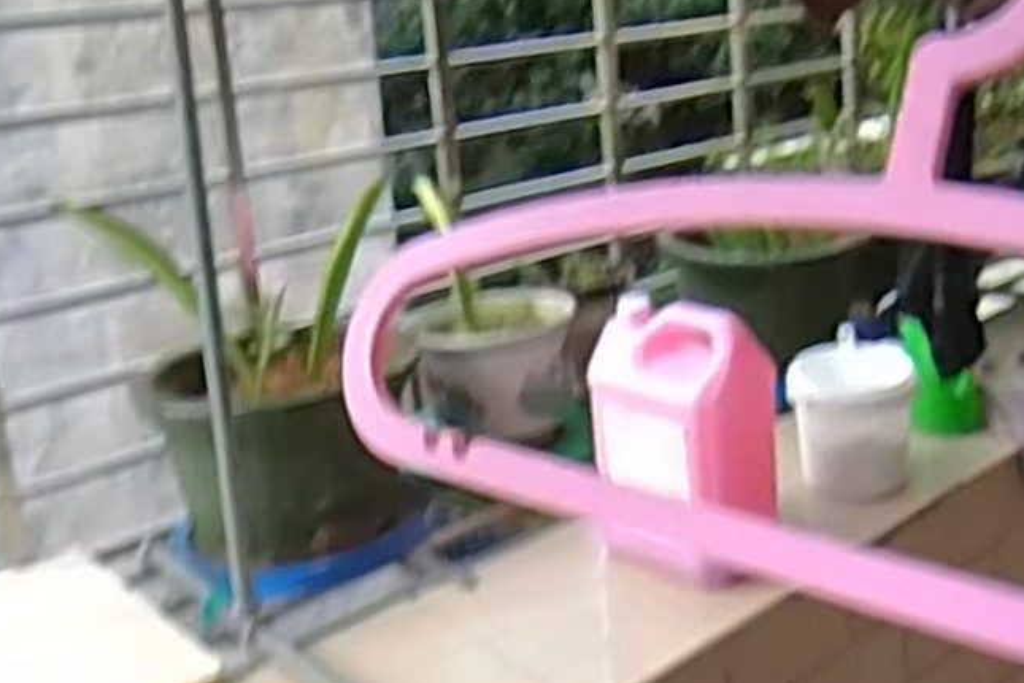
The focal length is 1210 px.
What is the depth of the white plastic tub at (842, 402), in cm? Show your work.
Endpoints: (849, 324), (850, 504)
Physical size ≈ 21.6 cm
Apparent size = √((850 − 849)² + (504 − 324)²) = 180 px
Distance from the camera = focal length × physical size ÷ apparent size = 1210 × 21.6 ÷ 180 = 145.2 cm
